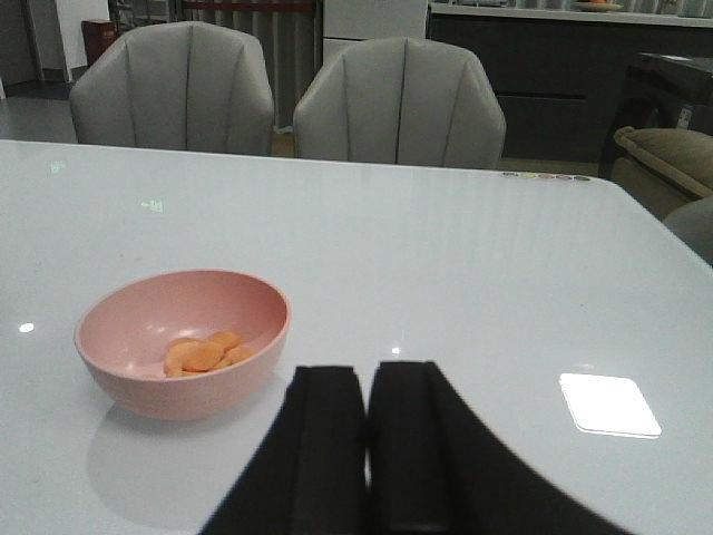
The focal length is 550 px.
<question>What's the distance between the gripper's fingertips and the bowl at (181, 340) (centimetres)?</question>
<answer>Roughly 31.1 centimetres.</answer>
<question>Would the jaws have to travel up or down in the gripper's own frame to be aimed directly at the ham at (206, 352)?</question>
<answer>Down.</answer>
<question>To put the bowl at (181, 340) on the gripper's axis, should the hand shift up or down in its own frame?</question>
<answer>Down.</answer>
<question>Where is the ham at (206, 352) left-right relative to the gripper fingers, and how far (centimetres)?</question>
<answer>10.7 centimetres left.</answer>
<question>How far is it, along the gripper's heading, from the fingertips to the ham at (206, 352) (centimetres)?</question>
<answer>Roughly 23.6 centimetres.</answer>
